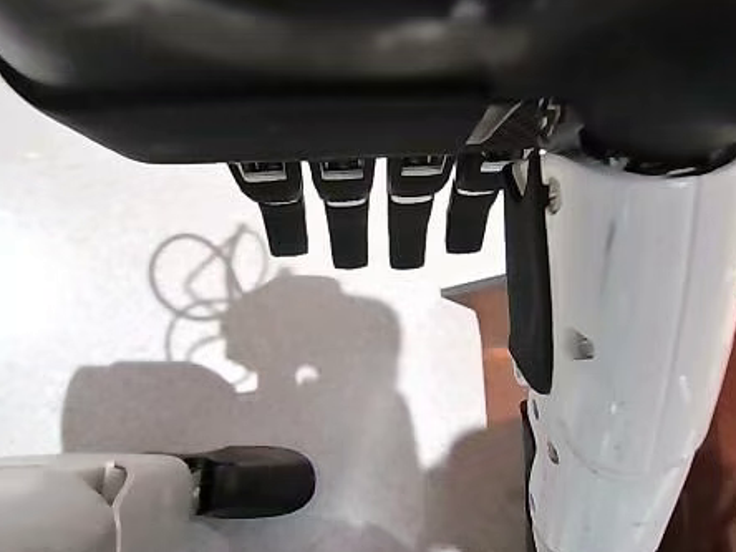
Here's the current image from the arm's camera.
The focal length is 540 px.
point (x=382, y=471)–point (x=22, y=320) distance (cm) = 38
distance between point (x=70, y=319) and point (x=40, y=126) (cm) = 21
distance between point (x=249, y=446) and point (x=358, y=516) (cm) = 13
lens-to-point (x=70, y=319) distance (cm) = 52
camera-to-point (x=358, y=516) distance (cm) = 52
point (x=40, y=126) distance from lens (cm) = 57
